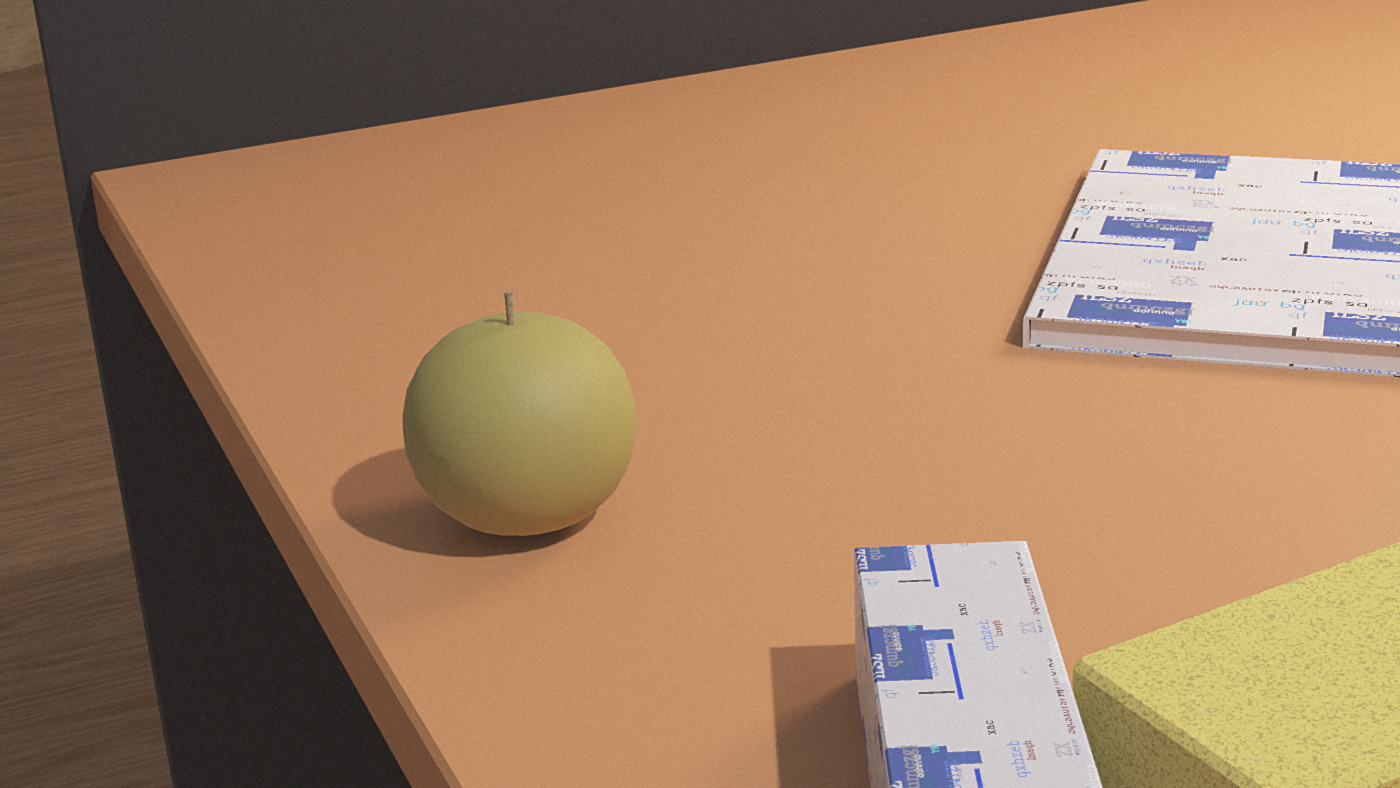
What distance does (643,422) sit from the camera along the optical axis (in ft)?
2.299

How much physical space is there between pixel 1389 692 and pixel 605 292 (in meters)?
0.413

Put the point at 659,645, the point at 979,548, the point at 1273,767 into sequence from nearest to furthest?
1. the point at 1273,767
2. the point at 979,548
3. the point at 659,645

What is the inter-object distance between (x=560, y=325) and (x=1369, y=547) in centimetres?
24.4

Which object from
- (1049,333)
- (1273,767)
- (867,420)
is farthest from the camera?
(1049,333)

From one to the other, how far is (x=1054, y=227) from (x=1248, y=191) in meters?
0.080

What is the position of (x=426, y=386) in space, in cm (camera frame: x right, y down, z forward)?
(-8.0, -0.2, 60.5)

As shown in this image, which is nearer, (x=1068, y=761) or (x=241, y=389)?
(x=1068, y=761)

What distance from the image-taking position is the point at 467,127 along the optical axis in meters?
1.027

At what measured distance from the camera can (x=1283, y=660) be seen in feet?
1.565

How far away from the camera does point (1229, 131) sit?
3.168 feet

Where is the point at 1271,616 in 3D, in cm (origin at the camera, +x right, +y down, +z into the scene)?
(13.6, 5.3, 49.5)

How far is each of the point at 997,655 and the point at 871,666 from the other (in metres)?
0.029

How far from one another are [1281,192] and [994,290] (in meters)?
0.141

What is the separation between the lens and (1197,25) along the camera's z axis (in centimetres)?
114.3

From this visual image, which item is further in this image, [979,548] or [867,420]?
[867,420]

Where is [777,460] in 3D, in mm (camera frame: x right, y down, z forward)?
(25, 21, 669)

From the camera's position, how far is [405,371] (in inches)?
29.52

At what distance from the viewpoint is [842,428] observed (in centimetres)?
68.9

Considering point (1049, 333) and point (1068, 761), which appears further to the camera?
point (1049, 333)

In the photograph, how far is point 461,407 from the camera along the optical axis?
595 millimetres

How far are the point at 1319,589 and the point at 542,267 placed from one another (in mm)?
411

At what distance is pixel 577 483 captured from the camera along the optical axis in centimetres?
60.2
